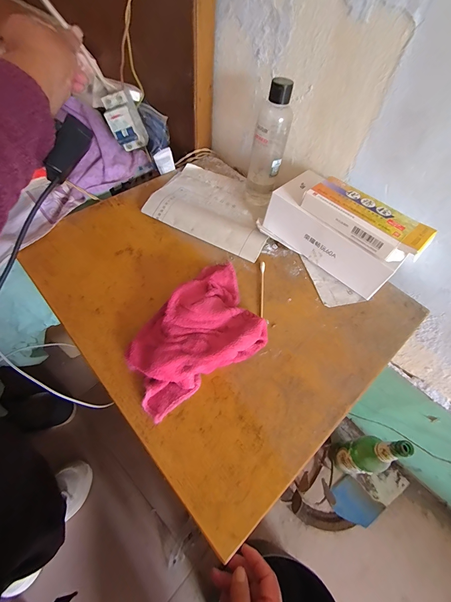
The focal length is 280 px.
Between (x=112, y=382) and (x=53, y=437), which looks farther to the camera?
(x=53, y=437)

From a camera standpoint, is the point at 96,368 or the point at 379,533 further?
the point at 379,533

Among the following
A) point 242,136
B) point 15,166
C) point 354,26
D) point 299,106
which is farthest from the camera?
point 242,136

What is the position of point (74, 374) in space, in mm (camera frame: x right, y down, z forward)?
(-427, 209, 796)

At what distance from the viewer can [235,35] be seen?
0.38m

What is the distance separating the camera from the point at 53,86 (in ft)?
1.00

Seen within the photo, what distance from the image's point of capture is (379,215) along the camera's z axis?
1.084ft

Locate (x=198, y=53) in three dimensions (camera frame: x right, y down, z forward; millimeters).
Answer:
(-37, -337, 385)

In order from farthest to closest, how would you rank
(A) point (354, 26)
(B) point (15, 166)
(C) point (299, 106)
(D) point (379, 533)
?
(D) point (379, 533) → (C) point (299, 106) → (A) point (354, 26) → (B) point (15, 166)

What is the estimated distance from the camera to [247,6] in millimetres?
348

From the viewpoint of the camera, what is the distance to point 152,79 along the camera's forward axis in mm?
455

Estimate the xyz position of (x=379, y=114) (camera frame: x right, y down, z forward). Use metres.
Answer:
(0.174, -0.210, 0.318)

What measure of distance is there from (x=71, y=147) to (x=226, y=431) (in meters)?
0.34

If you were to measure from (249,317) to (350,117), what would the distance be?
0.891ft

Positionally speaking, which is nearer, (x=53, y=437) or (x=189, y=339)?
(x=189, y=339)

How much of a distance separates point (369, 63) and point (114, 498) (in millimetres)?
923

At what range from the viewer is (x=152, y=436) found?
10.61 inches

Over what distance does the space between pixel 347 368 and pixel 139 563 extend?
2.190ft

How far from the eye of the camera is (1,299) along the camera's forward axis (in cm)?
41.4

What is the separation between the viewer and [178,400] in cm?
28.5

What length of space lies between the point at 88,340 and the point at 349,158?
394mm

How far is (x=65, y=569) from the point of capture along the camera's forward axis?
606 mm

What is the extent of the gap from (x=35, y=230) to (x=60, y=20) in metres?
0.27
